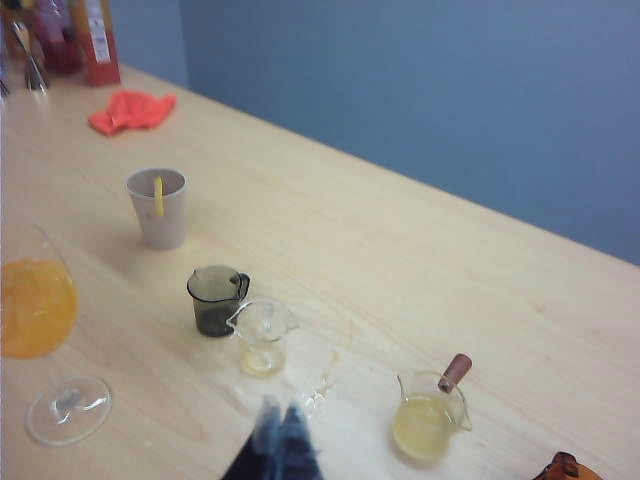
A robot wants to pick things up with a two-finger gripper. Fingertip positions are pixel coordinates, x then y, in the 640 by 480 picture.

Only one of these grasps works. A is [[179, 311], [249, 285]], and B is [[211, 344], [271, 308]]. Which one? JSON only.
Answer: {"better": "A", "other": "slips"}

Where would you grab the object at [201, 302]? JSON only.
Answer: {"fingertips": [[192, 325], [251, 288]]}

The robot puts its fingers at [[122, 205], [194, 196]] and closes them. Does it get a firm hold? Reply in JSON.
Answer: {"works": true}

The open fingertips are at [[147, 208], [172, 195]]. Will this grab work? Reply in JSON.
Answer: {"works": false, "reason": "too_narrow"}

